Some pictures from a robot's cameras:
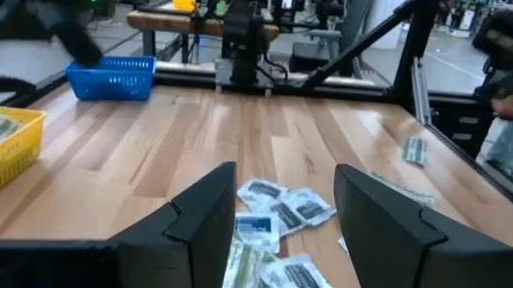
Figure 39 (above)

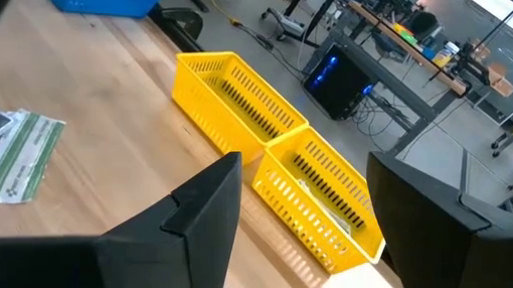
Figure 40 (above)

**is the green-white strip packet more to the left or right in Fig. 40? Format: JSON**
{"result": "left"}

